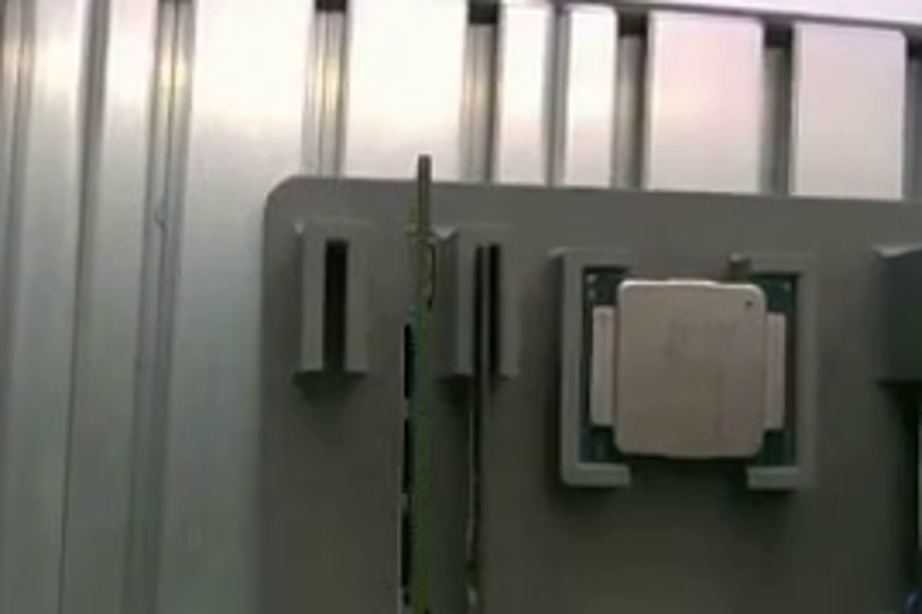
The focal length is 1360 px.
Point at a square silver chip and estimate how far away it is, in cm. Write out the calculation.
Pixel: (687, 372)
Edges: (690, 279), (690, 457)
Span in the image = 457 - 279 = 178 px
Physical span ≈ 4.3 cm
Distance = focal length · physical span / span in the image = 1360 · 4.3 / 178 = 32.9 cm
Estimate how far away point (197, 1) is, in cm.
34.5
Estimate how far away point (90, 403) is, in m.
0.34
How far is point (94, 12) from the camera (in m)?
0.34
